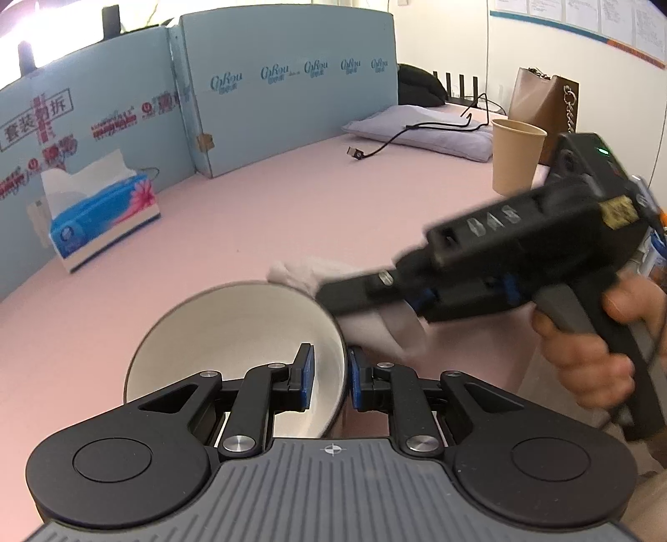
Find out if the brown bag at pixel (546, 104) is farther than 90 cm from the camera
no
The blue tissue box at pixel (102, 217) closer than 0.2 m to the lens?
no
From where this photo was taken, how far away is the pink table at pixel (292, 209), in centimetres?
That's 35.2 cm.
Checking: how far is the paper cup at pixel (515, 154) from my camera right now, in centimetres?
It's roughly 31.4 cm from the lens.
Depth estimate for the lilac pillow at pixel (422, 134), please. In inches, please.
19.1 in from the camera.
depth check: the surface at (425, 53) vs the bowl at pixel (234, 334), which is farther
That would be the surface at (425, 53).
